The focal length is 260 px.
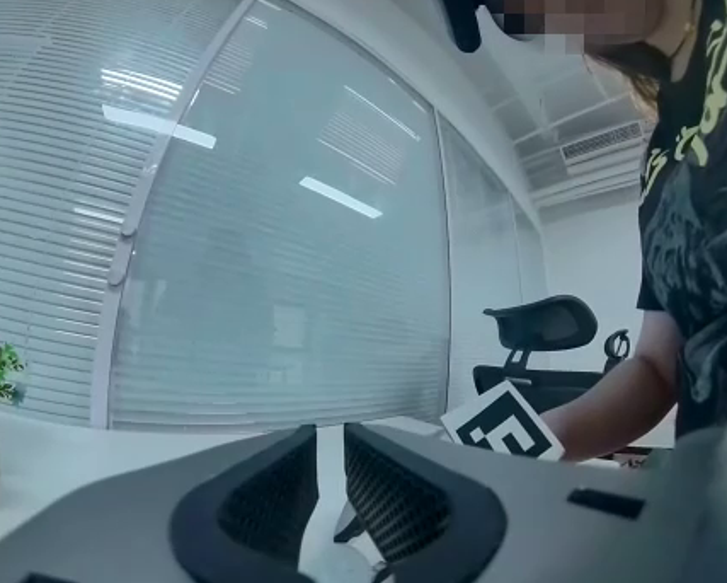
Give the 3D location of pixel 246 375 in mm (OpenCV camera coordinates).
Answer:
(-253, 187, 508)

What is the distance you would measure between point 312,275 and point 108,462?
0.57 m

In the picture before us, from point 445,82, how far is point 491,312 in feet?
5.76

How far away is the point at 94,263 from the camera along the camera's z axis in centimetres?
32.4

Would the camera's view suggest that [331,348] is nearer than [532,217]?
Yes

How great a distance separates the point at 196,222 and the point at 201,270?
10.8cm

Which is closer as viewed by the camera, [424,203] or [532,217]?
[424,203]

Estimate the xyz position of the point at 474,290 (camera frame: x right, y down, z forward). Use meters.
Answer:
(0.553, -0.004, 1.261)

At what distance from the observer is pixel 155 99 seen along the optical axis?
1.343 feet

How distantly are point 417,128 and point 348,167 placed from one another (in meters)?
0.62

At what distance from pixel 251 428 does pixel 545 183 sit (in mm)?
3570

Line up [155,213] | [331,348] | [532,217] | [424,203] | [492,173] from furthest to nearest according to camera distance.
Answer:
1. [532,217]
2. [492,173]
3. [424,203]
4. [331,348]
5. [155,213]

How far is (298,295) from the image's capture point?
2.038 feet

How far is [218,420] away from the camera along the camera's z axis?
45.2 centimetres

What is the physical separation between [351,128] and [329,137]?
132mm

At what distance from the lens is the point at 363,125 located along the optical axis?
88.0cm

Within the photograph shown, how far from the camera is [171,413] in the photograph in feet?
1.28

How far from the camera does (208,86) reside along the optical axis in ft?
1.65

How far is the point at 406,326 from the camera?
34.44 inches

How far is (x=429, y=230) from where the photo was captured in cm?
105.2

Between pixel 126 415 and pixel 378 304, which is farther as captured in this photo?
pixel 378 304

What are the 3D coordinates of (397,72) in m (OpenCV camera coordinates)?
(0.214, -1.143, 1.123)

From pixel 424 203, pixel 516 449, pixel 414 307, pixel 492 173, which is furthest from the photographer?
pixel 492 173
